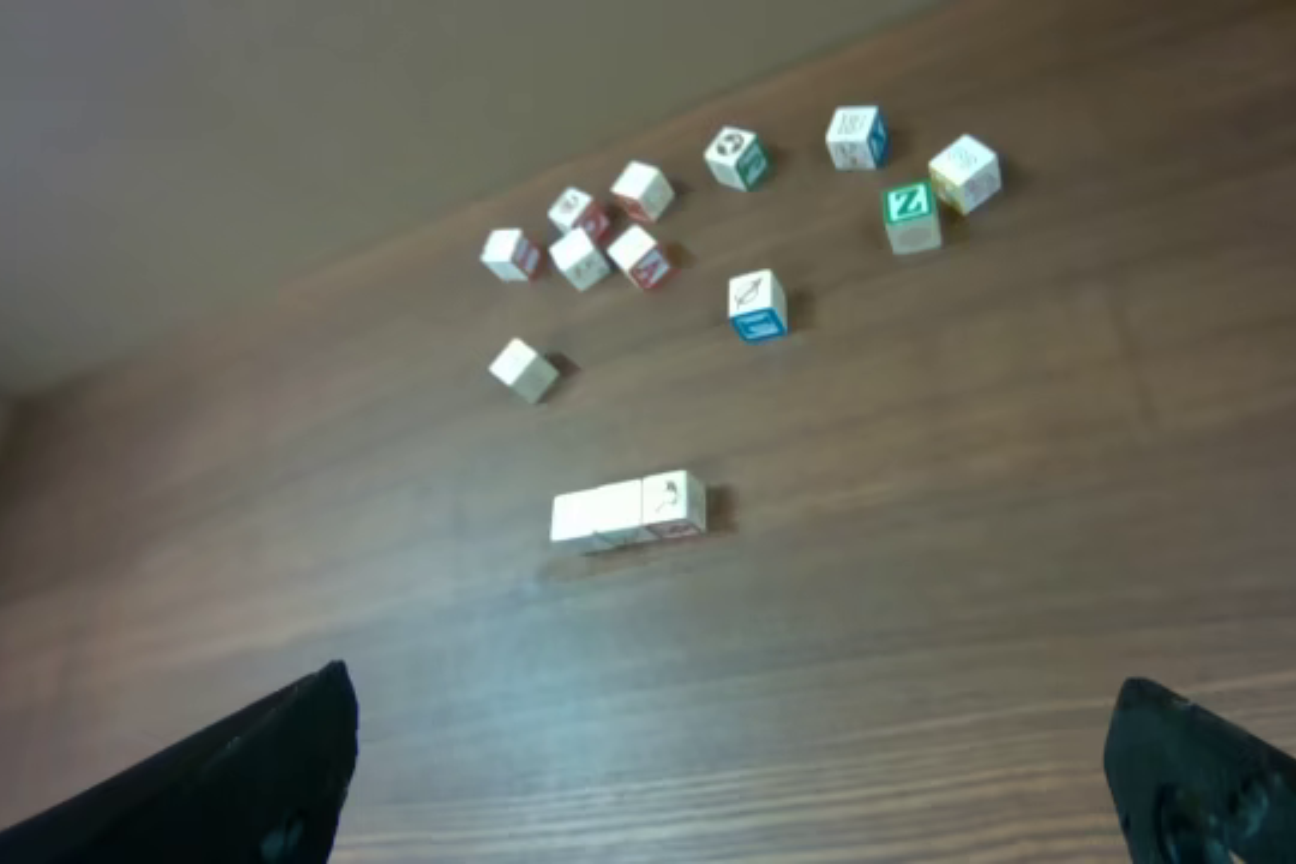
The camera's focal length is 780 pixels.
> Would the horizontal pixel coordinate of the centre be smaller than that of the bird cube at 966,166?
yes
> If you stood beside the camera facing the same way as the lens, which side is the bird cube at 966,166 on, left or right?
right
